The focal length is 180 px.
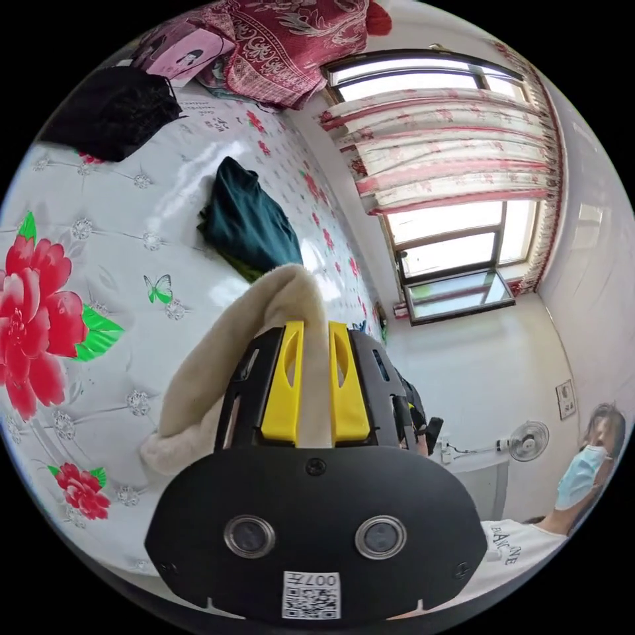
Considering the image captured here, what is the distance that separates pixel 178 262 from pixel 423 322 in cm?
219.2

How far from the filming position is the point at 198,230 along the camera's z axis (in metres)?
0.267

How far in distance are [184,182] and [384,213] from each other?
4.684 ft

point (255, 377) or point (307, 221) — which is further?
point (307, 221)

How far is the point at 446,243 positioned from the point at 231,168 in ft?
7.240

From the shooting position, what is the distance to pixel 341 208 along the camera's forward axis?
1382 mm

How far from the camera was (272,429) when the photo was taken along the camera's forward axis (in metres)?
0.061

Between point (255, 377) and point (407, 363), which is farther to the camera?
point (407, 363)

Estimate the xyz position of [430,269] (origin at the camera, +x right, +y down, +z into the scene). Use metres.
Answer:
(1.372, -0.675, 2.025)

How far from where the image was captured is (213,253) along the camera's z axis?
0.972 ft

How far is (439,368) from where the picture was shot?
1.738m

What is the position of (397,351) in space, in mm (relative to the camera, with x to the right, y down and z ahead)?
(921, 332, 2084)

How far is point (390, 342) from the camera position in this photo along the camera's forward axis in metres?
2.184

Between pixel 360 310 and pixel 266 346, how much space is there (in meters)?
1.270

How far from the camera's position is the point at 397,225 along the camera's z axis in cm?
164.0

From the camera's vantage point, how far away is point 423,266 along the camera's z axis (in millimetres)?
2023

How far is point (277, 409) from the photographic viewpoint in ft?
0.224

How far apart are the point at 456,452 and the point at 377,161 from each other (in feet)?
8.674

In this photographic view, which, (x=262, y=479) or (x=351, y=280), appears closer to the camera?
(x=262, y=479)

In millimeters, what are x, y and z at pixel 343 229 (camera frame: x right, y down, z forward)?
(183, -751, 1360)

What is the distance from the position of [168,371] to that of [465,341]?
2.341 m

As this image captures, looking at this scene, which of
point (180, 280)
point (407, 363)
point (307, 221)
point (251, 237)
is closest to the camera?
point (180, 280)

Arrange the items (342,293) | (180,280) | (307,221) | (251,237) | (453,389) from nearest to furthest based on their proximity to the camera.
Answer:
(180,280), (251,237), (307,221), (342,293), (453,389)
